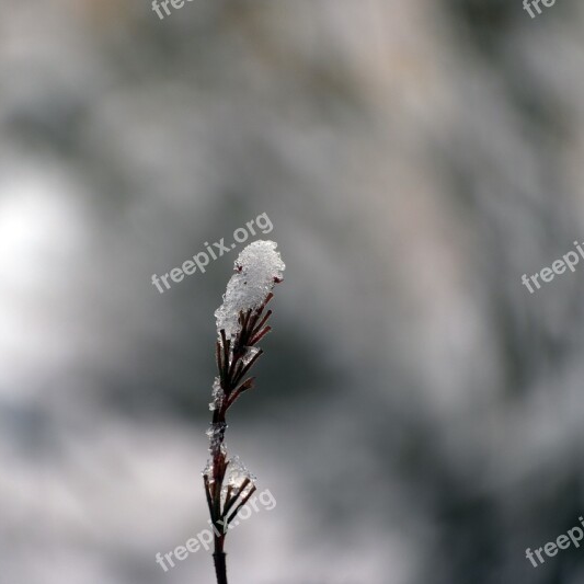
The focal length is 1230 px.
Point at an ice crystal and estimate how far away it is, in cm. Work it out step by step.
Pixel: (249, 284)
Edges: (219, 333), (274, 242)
Apparent size = √((274 - 219)² + (333 - 242)²) = 106 px
Physical size ≈ 1.5 cm
Depth = focal length × physical size / apparent size = 1230 × 1.5 / 106 = 17.4 cm
